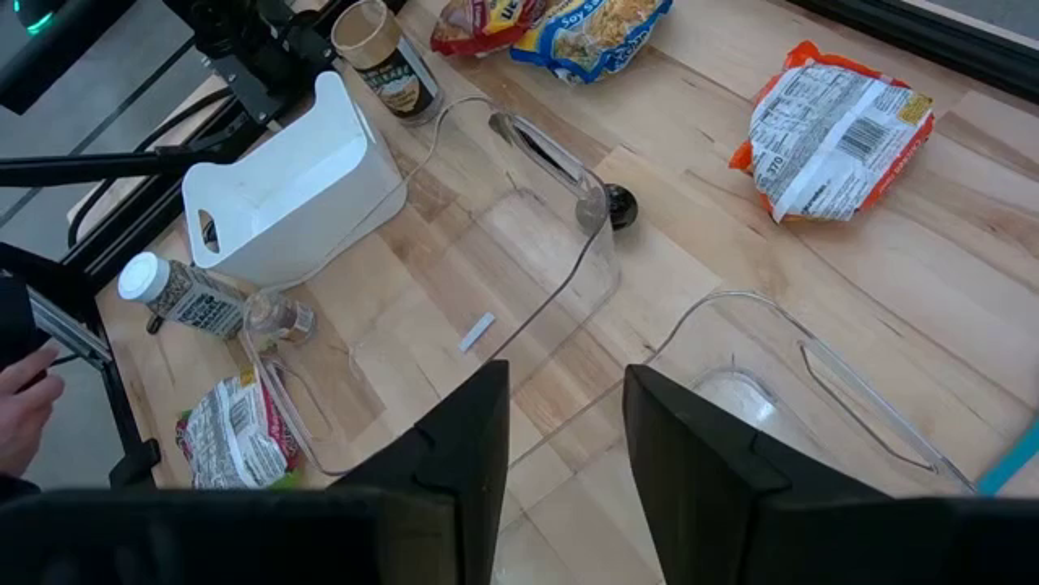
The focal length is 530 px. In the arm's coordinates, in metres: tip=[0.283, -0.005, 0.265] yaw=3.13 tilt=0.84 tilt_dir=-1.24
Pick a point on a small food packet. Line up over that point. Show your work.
Small food packet: at (841, 122)
Where the gripper would land: (685, 485)
Gap right in the image ≈ 0.134 m
Gap up in the image ≈ 0.229 m
Image right, in the arm's axes = (cos(yaw), sin(yaw)) = (cos(3.13), sin(3.13)) = (-1.000, 0.012)
Image up, in the arm's axes = (-sin(yaw), cos(yaw)) = (-0.012, -1.000)
Move = gap right * image right + gap up * image up = 0.134 * (-1.000, 0.012) + 0.229 * (-0.012, -1.000) = (-0.137, -0.227) m
Goal = tip + move = (0.283, -0.005) + (-0.137, -0.227) = (0.146, -0.232) m
Length of the move = sqrt((-0.137)^2 + (-0.227)^2) = 0.265 m
Lined up before moving (within 0.02 m)? 0.265 >= 0.02, so no
